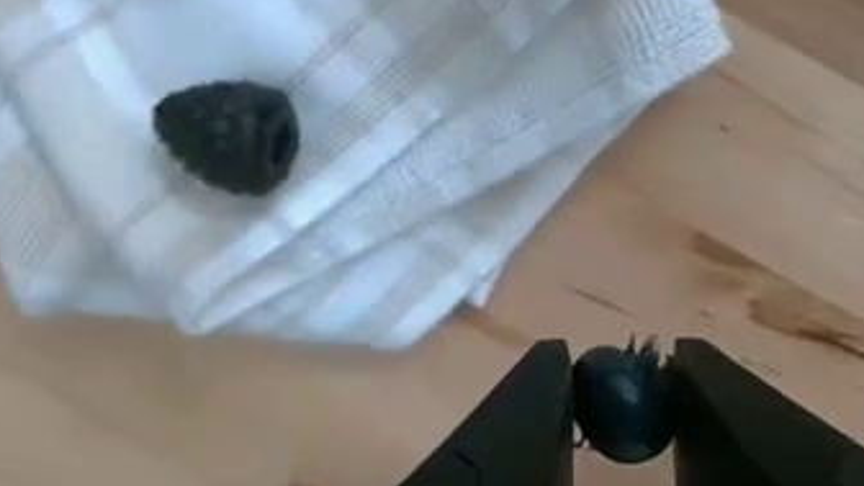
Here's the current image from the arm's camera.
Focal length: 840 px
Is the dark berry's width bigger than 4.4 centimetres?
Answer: no
